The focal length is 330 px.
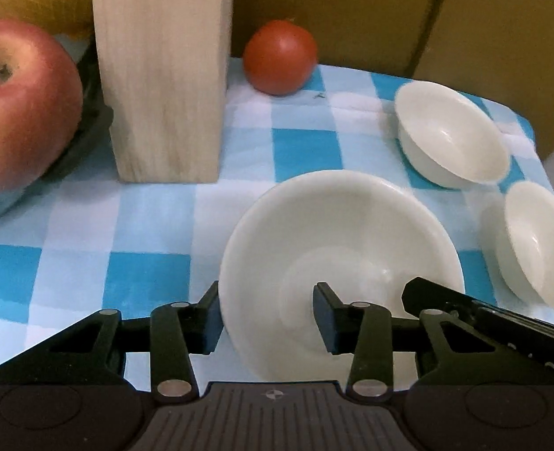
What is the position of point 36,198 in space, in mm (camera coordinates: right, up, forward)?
(-186, 19, 207)

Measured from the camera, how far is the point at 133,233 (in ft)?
0.68

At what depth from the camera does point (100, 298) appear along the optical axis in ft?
0.60

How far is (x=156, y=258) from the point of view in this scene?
0.20 metres

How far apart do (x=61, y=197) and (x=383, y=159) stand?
0.26m

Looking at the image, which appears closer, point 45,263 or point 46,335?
point 46,335

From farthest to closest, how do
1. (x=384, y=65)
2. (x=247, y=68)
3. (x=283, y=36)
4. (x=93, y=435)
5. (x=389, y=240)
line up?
1. (x=384, y=65)
2. (x=247, y=68)
3. (x=283, y=36)
4. (x=389, y=240)
5. (x=93, y=435)

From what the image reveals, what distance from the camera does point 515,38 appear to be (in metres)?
0.27

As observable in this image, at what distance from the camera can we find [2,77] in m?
0.09

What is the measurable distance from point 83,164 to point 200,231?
0.12 metres

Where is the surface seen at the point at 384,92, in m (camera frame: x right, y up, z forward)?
(0.112, 0.137, 0.313)

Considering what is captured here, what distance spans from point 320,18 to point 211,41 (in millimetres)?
182

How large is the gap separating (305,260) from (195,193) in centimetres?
10.3

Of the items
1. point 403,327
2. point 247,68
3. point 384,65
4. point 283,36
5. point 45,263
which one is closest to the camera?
point 403,327

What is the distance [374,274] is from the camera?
166 mm

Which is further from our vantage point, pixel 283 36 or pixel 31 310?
pixel 283 36

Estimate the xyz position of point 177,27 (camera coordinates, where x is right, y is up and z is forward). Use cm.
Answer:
(-5.2, 10.3, 14.6)

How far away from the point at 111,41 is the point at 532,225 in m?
0.34

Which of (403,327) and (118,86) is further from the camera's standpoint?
(118,86)

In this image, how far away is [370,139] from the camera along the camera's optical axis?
0.904 feet

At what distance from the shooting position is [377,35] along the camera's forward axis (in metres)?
0.29

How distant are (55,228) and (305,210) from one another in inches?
7.01

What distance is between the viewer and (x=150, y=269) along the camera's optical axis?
0.645 feet
